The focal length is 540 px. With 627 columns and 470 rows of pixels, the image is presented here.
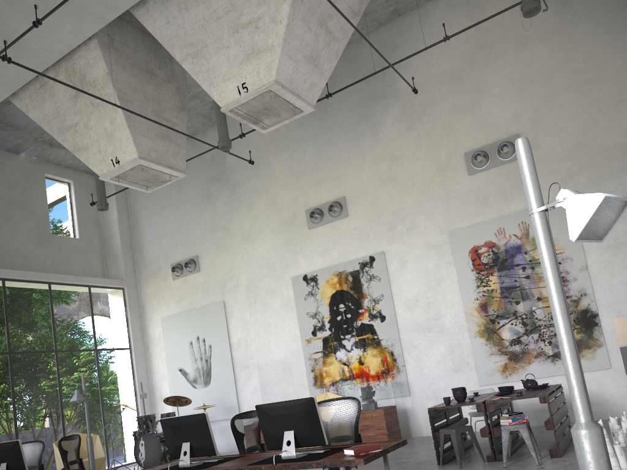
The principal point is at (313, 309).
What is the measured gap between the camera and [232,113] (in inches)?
346

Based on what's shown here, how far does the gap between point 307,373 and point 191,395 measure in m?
4.02

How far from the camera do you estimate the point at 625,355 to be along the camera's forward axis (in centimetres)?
834

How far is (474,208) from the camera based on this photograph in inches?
405

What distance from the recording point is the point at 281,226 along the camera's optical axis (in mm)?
12609

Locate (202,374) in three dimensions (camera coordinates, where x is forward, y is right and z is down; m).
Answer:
(14.30, -2.95, 1.73)

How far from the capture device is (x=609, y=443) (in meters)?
3.41

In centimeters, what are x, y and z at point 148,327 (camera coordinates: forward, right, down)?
(1547, -475, 52)

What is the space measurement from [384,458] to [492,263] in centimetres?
598

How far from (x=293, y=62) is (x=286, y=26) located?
549 mm

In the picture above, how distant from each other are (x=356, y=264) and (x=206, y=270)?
472 cm

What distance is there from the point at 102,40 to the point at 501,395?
8.88 m

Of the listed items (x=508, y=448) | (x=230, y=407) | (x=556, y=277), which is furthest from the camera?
(x=230, y=407)

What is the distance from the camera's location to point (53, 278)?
1347cm

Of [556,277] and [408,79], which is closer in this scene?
[556,277]

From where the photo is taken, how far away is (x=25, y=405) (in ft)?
88.3

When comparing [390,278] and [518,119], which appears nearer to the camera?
[518,119]

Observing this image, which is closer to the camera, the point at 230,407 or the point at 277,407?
the point at 277,407

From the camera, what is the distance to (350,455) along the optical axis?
15.4ft

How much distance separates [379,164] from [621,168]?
14.7 ft

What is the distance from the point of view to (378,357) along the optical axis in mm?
11203

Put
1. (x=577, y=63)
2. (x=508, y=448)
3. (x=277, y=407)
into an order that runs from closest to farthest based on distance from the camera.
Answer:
(x=277, y=407) < (x=508, y=448) < (x=577, y=63)

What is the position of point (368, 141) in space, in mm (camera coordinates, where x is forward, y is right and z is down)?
(11503, 1172, -3597)
